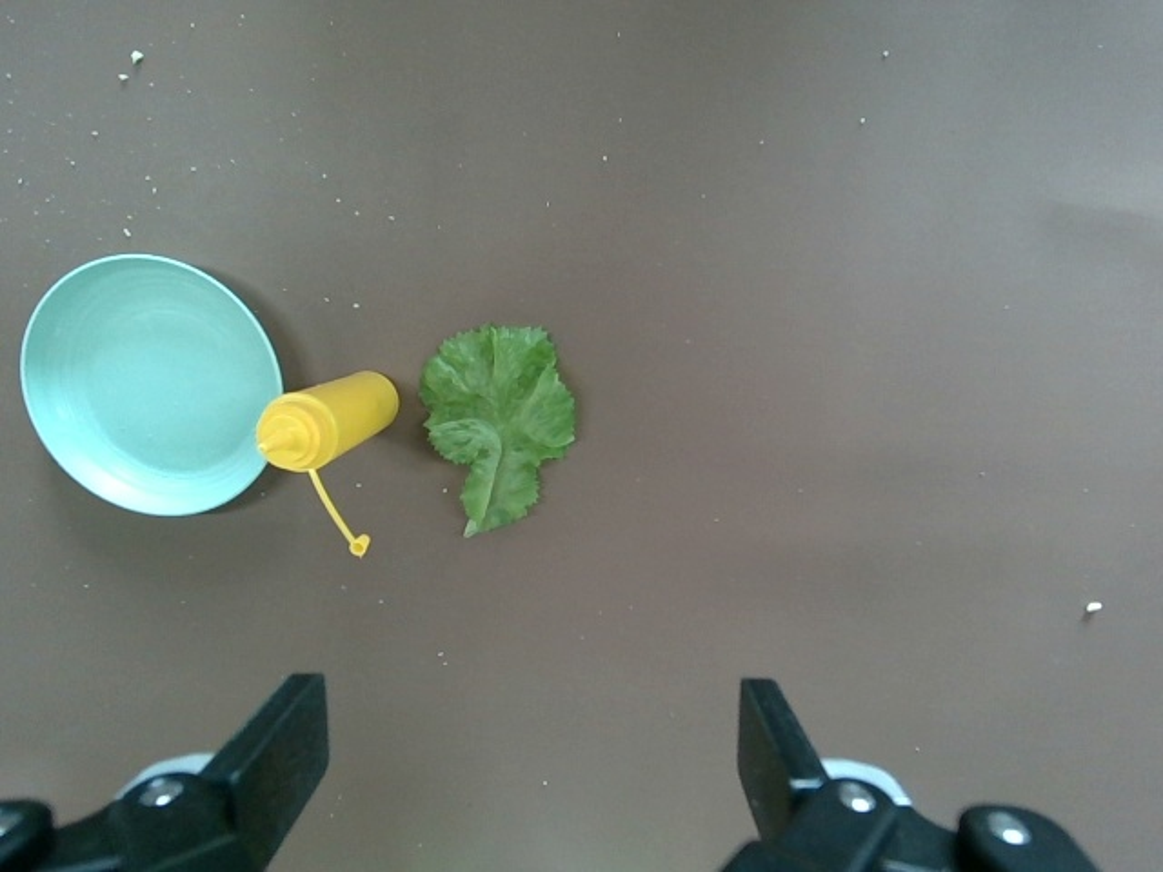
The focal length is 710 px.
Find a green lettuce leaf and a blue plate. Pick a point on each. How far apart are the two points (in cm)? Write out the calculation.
Green lettuce leaf: pixel (495, 395), depth ≈ 53.7 cm
Blue plate: pixel (151, 376), depth ≈ 54.4 cm
Difference in the image plane ≈ 27.0 cm
Depth difference = 54.4 - 53.7 = 0.7 cm
Straight-line distance = sqrt(difference in the image plane^2 + depth difference^2) = sqrt(27.0^2 + 0.7^2) = 27.0 cm
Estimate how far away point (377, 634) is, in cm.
59.3
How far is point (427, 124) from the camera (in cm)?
50.6
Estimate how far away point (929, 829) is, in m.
0.104
